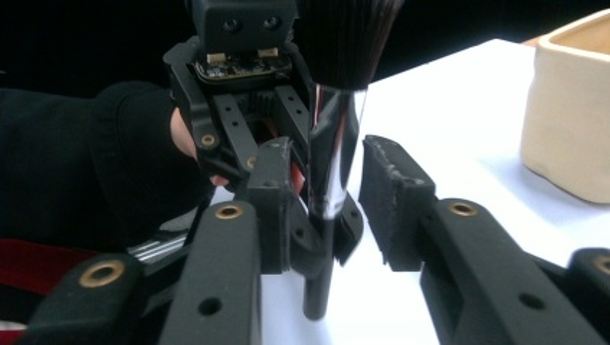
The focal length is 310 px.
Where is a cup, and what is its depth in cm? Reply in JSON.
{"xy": [567, 108], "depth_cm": 21.1}
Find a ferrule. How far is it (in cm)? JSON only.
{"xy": [331, 157], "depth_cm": 9.2}
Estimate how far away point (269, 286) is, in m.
0.25
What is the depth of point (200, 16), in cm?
14.6
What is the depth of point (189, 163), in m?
0.24
